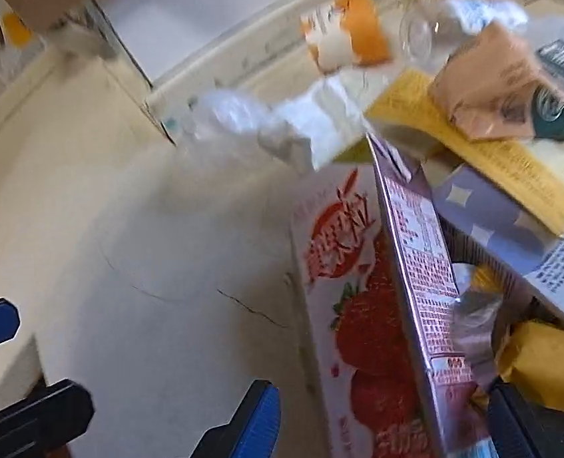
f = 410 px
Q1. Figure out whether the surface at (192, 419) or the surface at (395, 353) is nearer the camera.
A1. The surface at (395, 353)

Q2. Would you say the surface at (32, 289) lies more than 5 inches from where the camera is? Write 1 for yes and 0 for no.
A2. 1

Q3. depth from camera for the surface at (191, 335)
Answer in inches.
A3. 8.9 inches

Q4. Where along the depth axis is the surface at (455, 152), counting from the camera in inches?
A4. 6.9 inches

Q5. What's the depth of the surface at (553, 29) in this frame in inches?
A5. 7.3 inches

